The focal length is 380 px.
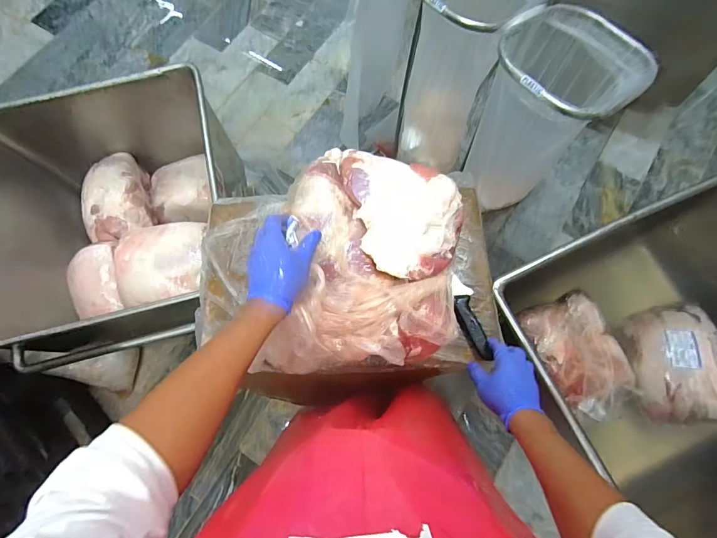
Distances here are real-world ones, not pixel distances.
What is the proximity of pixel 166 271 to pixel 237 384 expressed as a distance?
69.2 cm

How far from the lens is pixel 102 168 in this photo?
118.4cm

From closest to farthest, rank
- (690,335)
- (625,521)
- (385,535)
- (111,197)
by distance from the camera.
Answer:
1. (385,535)
2. (625,521)
3. (690,335)
4. (111,197)

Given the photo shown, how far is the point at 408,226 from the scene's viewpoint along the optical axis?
0.604m

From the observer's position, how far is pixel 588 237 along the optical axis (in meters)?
0.859

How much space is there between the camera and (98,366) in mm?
1289

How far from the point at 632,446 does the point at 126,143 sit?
174.6 cm

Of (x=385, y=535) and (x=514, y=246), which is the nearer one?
(x=385, y=535)

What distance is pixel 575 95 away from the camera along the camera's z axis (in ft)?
3.362

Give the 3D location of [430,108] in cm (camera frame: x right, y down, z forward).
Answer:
(22.2, -49.1, 116.9)

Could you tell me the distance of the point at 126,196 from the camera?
118.2cm

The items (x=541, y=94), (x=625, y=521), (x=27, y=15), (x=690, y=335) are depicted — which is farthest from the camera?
(x=27, y=15)

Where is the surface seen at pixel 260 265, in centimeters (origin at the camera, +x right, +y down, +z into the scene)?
(-12.9, -0.5, 50.1)

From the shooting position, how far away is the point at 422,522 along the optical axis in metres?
0.240

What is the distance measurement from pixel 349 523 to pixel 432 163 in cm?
130.3

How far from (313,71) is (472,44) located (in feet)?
3.310

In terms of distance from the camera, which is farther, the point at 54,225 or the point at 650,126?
the point at 650,126

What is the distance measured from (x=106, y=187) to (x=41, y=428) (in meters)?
0.831

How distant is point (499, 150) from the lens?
1.119m

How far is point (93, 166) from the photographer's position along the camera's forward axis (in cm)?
119.4

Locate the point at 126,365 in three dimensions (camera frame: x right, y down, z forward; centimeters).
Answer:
(-81.8, 34.2, 134.5)

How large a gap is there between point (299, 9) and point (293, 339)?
73.69 inches

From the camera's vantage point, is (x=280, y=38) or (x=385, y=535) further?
(x=280, y=38)
